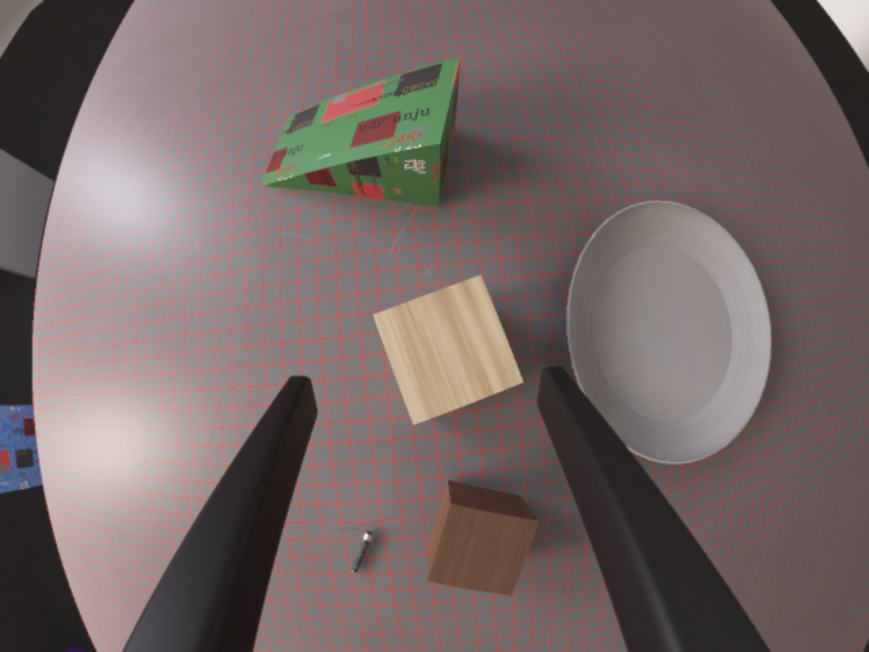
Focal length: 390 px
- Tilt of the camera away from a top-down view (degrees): 8
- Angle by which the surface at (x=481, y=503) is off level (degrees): 90
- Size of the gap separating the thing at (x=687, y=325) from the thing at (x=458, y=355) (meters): 0.034
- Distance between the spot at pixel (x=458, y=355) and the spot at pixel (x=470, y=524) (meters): 0.079
